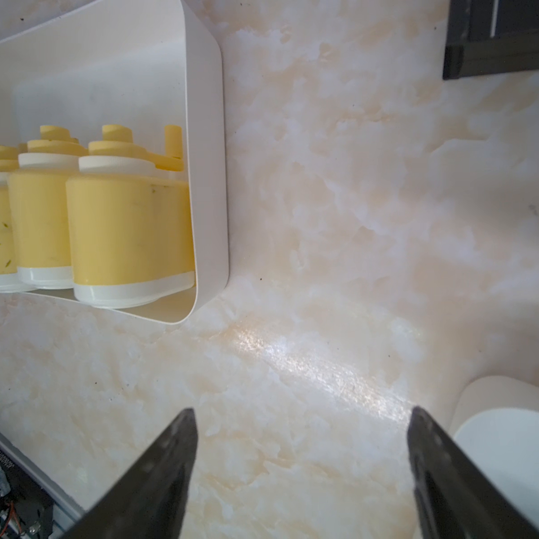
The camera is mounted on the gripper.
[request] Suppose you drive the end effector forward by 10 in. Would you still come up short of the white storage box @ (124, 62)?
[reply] no
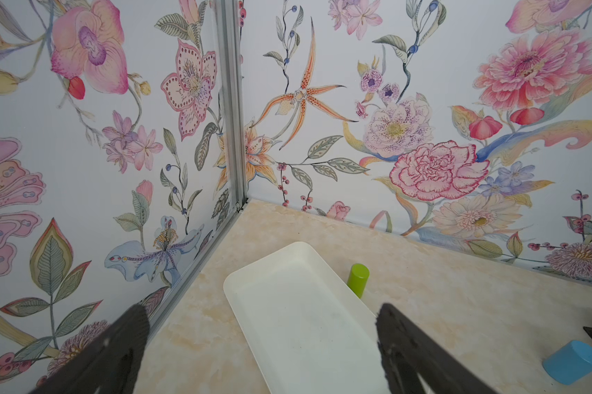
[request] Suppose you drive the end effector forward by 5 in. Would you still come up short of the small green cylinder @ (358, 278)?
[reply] yes
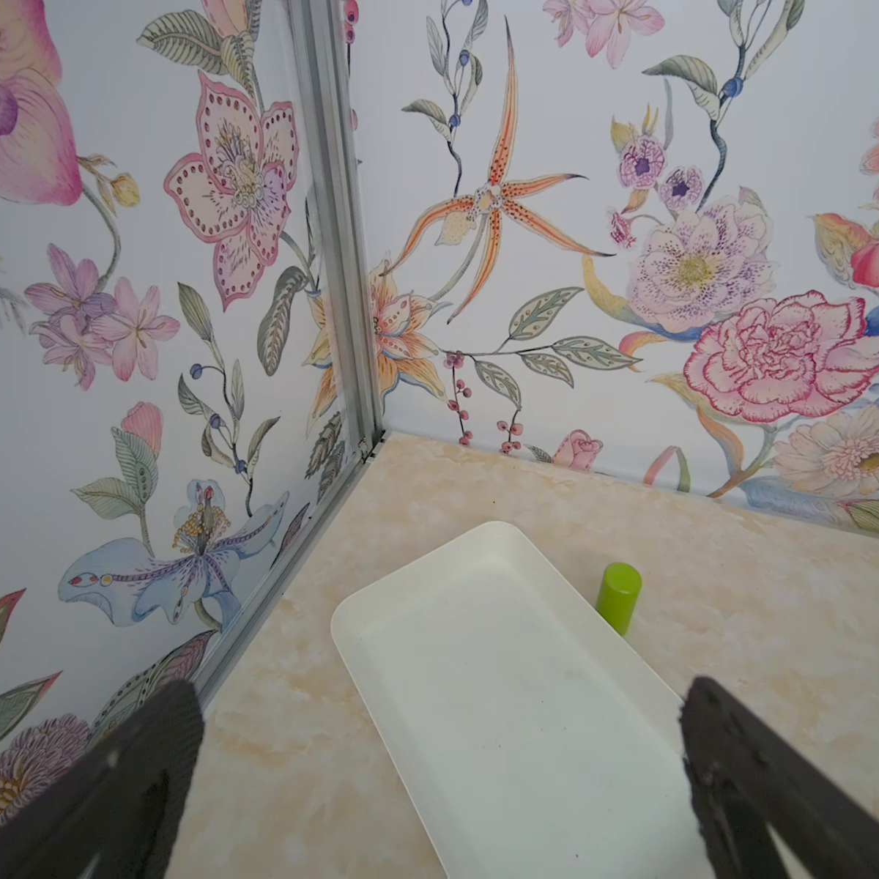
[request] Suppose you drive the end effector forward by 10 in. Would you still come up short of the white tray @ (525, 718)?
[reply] no
